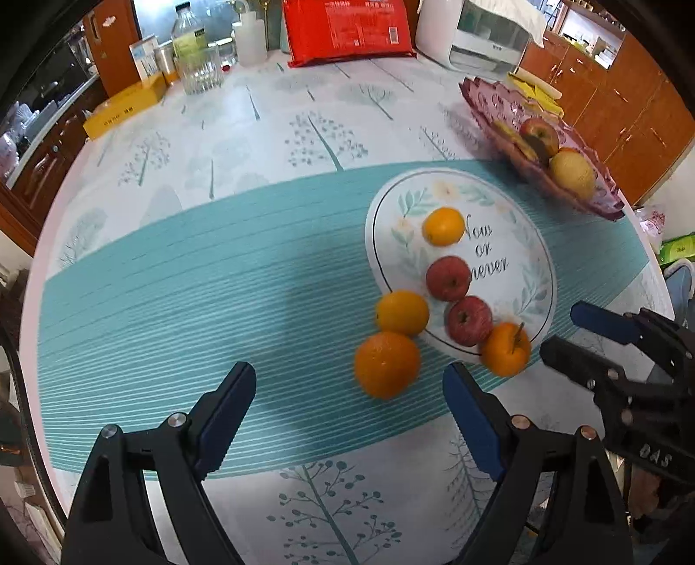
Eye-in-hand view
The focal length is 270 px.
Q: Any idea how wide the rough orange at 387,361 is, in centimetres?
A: Roughly 3.9 centimetres
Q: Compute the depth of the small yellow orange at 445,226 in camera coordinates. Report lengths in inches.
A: Roughly 7.7 inches
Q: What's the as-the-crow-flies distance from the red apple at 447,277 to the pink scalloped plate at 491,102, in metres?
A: Roughly 0.332 metres
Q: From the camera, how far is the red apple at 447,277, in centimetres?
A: Roughly 17.4 centimetres
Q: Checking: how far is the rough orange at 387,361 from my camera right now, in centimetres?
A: Roughly 14.0 centimetres
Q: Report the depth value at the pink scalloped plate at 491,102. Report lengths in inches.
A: Roughly 11.0 inches
